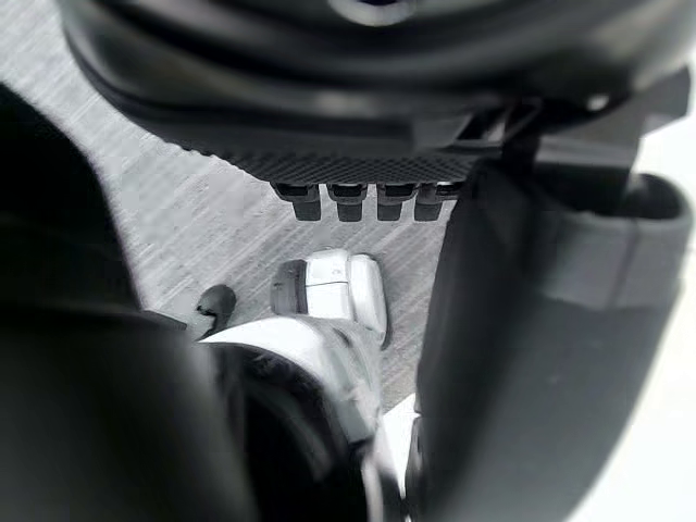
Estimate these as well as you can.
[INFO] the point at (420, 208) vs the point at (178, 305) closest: point at (420, 208)
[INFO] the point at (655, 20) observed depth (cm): 4.1
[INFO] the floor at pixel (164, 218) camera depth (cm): 62.0
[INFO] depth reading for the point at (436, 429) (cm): 7.0
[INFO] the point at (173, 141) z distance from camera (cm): 6.5
